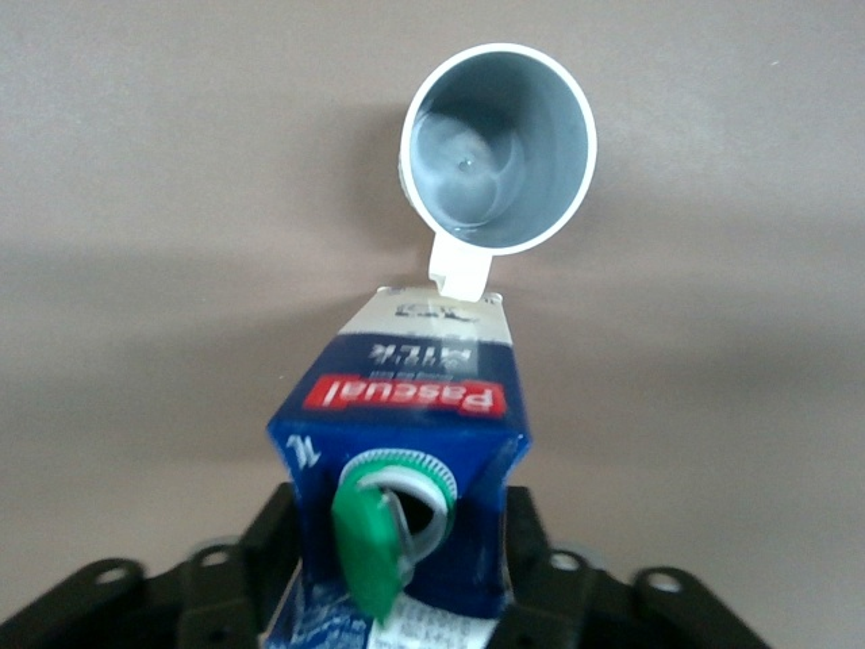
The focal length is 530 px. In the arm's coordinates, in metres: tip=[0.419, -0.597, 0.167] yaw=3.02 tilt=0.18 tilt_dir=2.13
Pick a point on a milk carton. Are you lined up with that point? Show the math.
Milk carton: pixel (404, 445)
Spot straight below the gripper: (403, 528)
Offset right in the picture ≈ 0.001 m
Offset up in the picture ≈ 0.043 m
Picture right, in the arm's axes = (cos(yaw), sin(yaw)) = (cos(3.02), sin(3.02)) = (-0.993, 0.121)
Picture up, in the arm's axes = (-sin(yaw), cos(yaw)) = (-0.121, -0.993)
Move = offset right × picture right + offset up × picture up = 0.001 × (-0.993, 0.121) + 0.043 × (-0.121, -0.993) = (-0.006, -0.043) m
Target = tip + move = (0.419, -0.597) + (-0.006, -0.043) = (0.413, -0.640) m
Length of the move = √((-0.006)² + (-0.043)²) = 0.043 m
Lined up (within 0.02 m)? 0.043 ≥ 0.02, so no
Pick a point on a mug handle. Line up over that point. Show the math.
Mug handle: pixel (460, 264)
Spot straight below the gripper: (403, 528)
Offset right in the picture ≈ 0.032 m
Offset up in the picture ≈ 0.073 m
Picture right, in the arm's axes = (cos(yaw), sin(yaw)) = (cos(3.02), sin(3.02)) = (-0.993, 0.121)
Picture up, in the arm's axes = (-sin(yaw), cos(yaw)) = (-0.121, -0.993)
Move = offset right × picture right + offset up × picture up = 0.032 × (-0.993, 0.121) + 0.073 × (-0.121, -0.993) = (-0.041, -0.069) m
Target = tip + move = (0.419, -0.597) + (-0.041, -0.069) = (0.378, -0.666) m
Length of the move = √((-0.041)² + (-0.069)²) = 0.080 m
Already lined up (within 0.02 m)? 0.080 ≥ 0.02, so no
